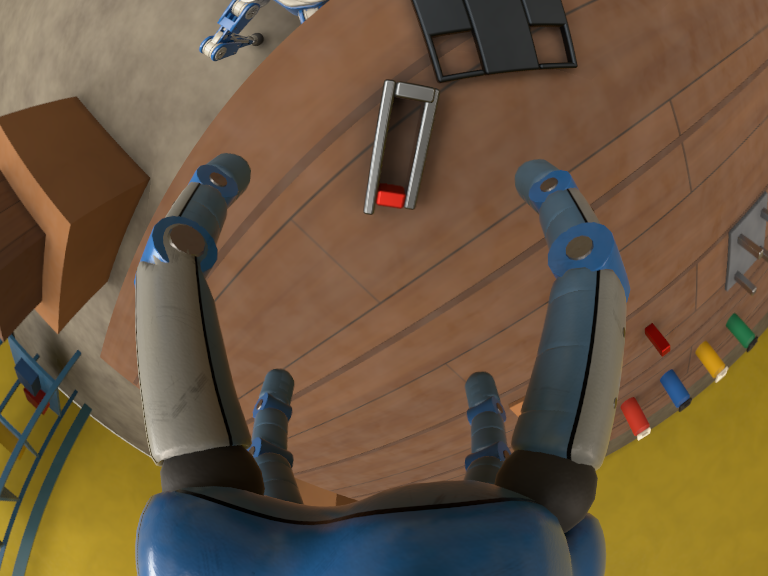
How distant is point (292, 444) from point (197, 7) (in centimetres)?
135.6

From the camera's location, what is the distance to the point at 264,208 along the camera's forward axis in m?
0.29

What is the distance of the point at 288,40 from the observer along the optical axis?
0.20 meters

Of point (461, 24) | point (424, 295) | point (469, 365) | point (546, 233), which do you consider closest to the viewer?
point (546, 233)

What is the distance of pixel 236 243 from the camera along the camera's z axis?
0.31 m

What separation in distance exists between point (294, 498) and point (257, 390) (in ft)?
1.38

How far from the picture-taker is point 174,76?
728 millimetres

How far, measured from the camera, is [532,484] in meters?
0.04

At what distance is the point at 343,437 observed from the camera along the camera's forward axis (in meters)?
0.54

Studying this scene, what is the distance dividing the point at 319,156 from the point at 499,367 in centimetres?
37.1

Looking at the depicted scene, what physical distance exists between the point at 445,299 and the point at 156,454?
1.107ft

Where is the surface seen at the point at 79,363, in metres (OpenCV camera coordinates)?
(-2.658, 0.659, 1.681)

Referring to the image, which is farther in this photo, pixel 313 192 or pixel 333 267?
pixel 333 267

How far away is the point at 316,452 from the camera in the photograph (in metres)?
0.58

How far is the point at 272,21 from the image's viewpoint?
667mm

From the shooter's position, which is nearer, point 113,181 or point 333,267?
point 333,267

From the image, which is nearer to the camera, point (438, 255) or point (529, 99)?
point (529, 99)

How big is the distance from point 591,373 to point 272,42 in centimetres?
110.7

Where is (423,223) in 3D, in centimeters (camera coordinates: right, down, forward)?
(3.9, -6.4, 30.1)

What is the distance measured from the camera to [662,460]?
6.667 feet

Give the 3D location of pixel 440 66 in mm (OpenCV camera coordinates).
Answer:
(47, -184, 206)

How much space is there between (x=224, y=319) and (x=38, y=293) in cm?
123.2

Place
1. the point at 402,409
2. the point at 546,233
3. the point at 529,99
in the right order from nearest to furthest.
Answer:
the point at 546,233, the point at 529,99, the point at 402,409
